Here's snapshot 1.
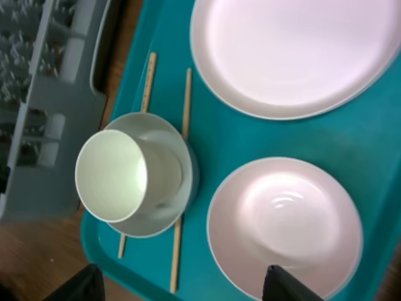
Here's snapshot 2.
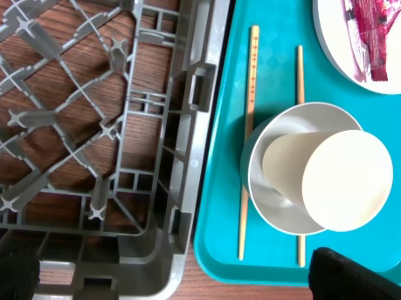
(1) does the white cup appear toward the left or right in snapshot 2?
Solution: right
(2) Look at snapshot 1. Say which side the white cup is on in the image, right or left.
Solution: left
